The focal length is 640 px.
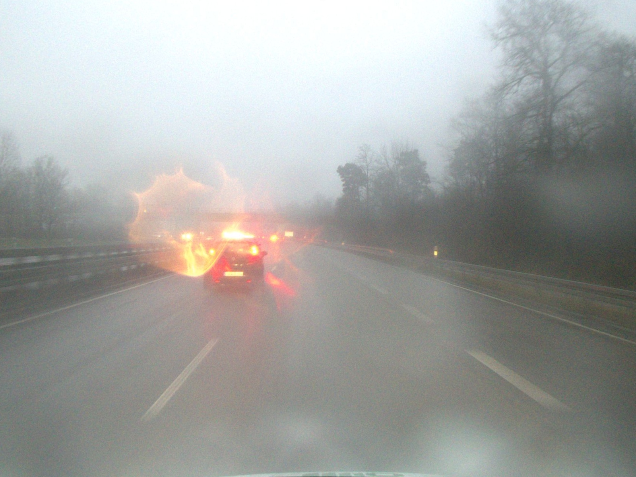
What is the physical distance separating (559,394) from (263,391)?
9.94 ft

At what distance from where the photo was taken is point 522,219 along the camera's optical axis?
120 feet

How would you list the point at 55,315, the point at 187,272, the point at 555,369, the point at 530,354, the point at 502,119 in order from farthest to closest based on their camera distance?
the point at 502,119 > the point at 187,272 > the point at 55,315 > the point at 530,354 > the point at 555,369

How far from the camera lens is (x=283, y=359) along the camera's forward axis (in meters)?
7.90

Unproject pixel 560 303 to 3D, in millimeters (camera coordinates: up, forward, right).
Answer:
(-1571, 16329, 6165)

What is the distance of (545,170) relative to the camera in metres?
35.7

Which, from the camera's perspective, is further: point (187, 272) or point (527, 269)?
point (527, 269)

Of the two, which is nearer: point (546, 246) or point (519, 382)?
point (519, 382)

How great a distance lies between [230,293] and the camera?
16220 mm

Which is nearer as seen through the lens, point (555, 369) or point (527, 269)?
point (555, 369)

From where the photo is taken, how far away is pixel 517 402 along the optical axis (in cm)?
627

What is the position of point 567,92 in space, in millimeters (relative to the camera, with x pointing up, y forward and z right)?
(8247, 38012, 14821)

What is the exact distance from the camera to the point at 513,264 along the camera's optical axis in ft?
120

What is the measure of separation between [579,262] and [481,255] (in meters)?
16.4

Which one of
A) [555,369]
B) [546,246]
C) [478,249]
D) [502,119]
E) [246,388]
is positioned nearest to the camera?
[246,388]

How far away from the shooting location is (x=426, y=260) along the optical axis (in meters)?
30.7

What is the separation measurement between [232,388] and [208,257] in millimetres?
9898

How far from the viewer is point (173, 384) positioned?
21.8 feet

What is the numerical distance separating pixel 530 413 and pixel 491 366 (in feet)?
6.56

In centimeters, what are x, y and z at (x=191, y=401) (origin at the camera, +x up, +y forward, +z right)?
(-148, 614, -121)

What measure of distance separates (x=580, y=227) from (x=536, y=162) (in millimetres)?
4659

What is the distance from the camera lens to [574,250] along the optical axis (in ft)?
94.9

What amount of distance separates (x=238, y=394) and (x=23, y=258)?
32.5ft
